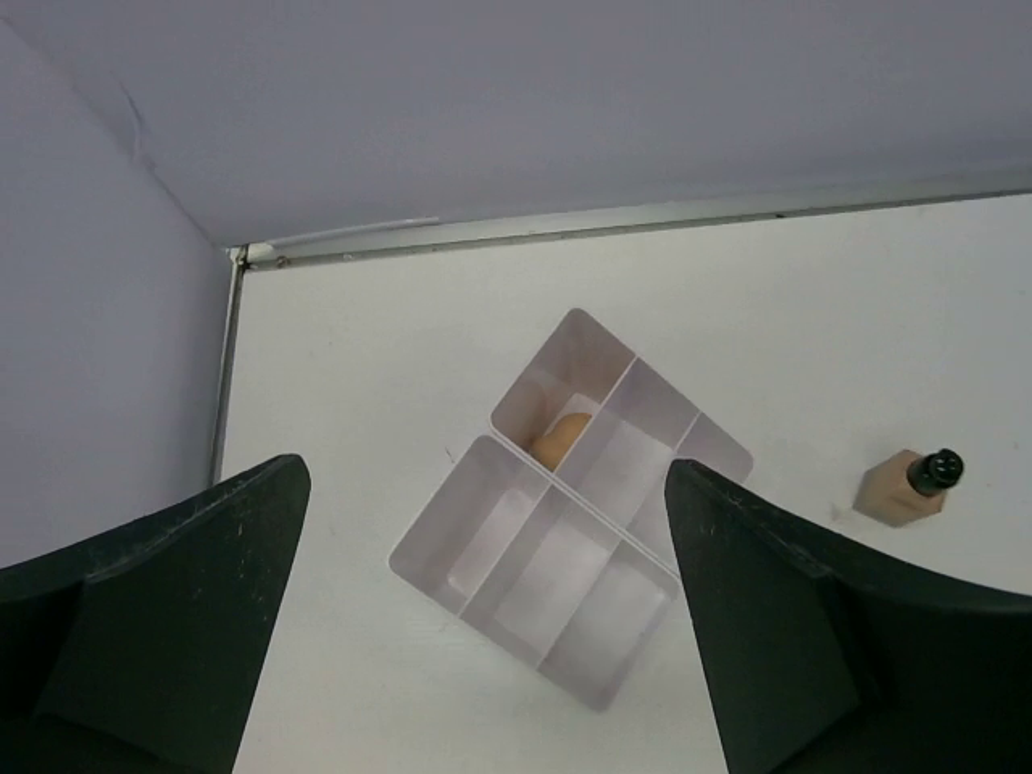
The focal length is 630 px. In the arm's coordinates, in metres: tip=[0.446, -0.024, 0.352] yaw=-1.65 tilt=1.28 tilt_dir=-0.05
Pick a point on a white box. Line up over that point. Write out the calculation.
White box: pixel (565, 581)
Going straight down, the gripper lands at: (544, 598)
Offset right in the picture ≈ 0.014 m
Offset up in the picture ≈ 0.012 m
Picture right, in the arm's axes = (cos(yaw), sin(yaw)) = (cos(-1.65), sin(-1.65)) = (-0.079, -0.997)
Picture up, in the arm's axes = (-sin(yaw), cos(yaw)) = (0.997, -0.079)
Move = offset right · picture right + offset up · picture up = 0.014 · (-0.079, -0.997) + 0.012 · (0.997, -0.079) = (0.011, -0.015) m
Target = tip + move = (0.446, -0.024) + (0.011, -0.015) = (0.457, -0.039) m
Distance to move = √(0.011² + (-0.015)²) = 0.019 m
Lined up before moving (within 0.02 m)? 0.019 < 0.02, so yes
